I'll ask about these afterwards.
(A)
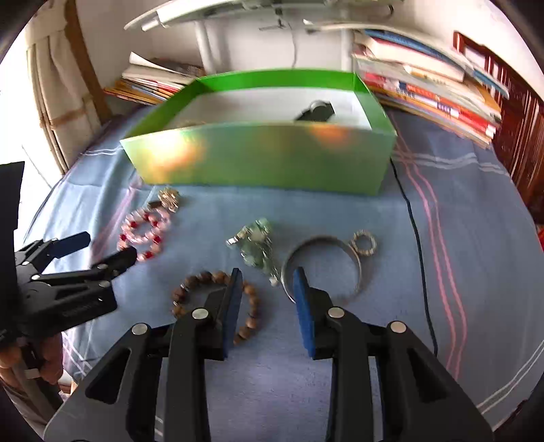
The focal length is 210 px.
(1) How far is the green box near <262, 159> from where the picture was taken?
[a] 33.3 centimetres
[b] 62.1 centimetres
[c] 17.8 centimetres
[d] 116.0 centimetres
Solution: c
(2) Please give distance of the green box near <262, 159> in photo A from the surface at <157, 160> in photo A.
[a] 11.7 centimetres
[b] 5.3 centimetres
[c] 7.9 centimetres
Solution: a
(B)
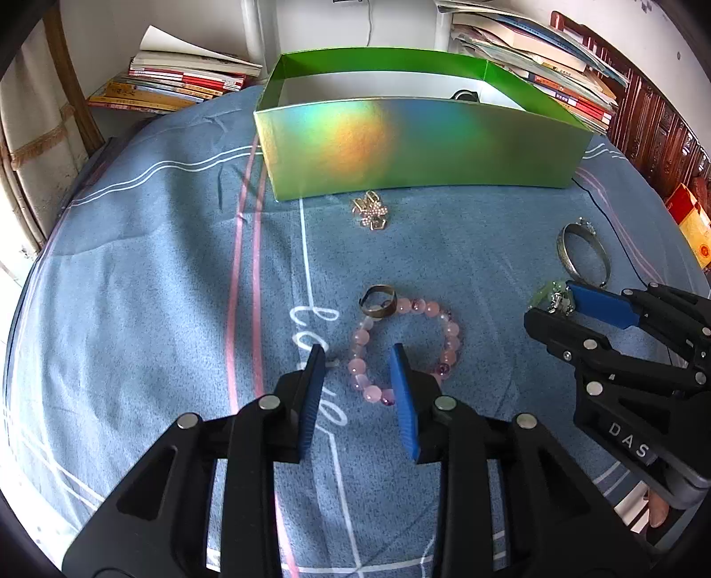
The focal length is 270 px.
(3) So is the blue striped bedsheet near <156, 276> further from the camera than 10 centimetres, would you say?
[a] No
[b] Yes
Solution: b
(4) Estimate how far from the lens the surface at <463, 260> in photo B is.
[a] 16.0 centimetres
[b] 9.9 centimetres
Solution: a
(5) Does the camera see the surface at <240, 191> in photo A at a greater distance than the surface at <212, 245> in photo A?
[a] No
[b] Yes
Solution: b
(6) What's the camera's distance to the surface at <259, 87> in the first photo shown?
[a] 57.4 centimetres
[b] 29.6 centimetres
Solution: b
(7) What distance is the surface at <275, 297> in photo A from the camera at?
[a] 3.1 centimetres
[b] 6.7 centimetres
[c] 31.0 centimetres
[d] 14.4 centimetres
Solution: d
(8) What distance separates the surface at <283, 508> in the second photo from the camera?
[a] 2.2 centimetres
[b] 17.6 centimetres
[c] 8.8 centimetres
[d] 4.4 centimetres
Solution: c
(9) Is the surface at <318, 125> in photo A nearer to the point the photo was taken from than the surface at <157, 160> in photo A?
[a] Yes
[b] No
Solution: a
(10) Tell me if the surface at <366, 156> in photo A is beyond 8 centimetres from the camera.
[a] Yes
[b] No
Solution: a
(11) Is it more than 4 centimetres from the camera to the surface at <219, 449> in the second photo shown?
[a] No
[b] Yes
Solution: b
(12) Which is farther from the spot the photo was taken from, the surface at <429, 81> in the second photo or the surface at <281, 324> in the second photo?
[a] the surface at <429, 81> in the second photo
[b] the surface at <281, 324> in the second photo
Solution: a
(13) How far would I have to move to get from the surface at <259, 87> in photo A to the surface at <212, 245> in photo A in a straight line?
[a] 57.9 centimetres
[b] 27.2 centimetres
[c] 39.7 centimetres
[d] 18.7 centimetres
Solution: b
